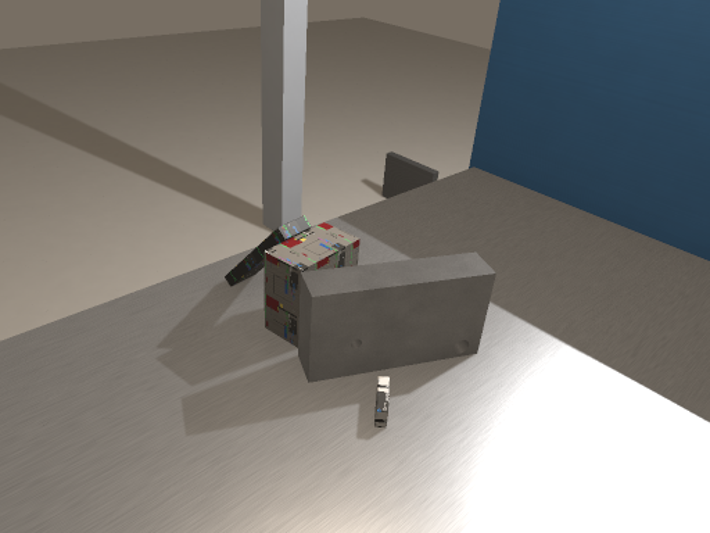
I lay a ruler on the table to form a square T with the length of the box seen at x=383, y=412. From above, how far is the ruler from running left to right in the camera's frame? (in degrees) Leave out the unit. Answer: 1
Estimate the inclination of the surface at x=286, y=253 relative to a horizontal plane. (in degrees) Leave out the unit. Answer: 1
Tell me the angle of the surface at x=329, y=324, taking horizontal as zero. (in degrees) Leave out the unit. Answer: 90
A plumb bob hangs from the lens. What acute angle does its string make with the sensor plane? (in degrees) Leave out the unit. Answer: 32
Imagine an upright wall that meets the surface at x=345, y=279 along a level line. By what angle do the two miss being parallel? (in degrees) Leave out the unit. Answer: 90
